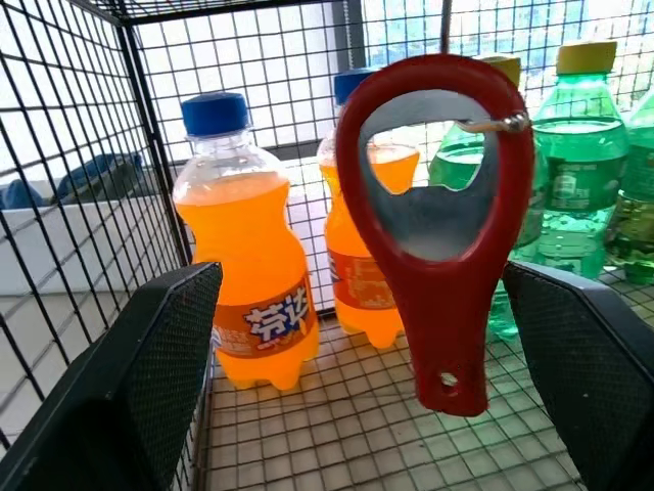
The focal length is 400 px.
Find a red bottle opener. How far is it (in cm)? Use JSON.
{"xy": [433, 229], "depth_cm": 9.4}
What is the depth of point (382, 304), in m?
0.257
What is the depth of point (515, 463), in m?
0.191
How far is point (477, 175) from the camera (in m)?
0.092
